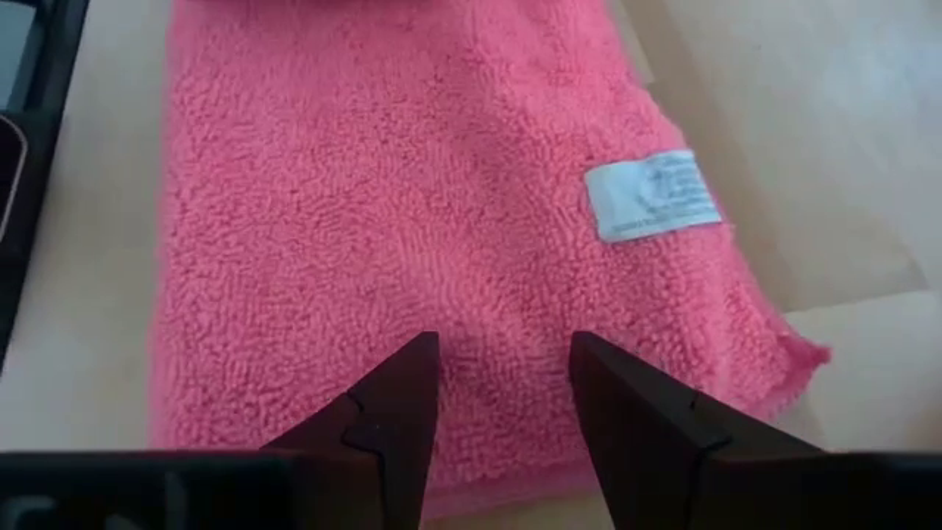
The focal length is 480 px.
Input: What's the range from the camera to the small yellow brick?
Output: Small yellow brick not visible.
